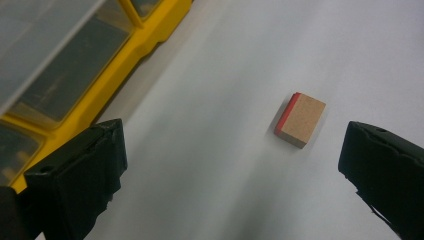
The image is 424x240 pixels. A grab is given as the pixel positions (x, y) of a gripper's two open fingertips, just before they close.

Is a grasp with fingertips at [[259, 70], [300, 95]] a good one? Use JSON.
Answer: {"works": false, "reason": "finger_hits_object"}

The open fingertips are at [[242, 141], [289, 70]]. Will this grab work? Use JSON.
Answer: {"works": false, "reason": "misses"}

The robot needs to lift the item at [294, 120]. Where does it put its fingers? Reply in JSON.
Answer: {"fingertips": [[269, 108], [327, 135]]}

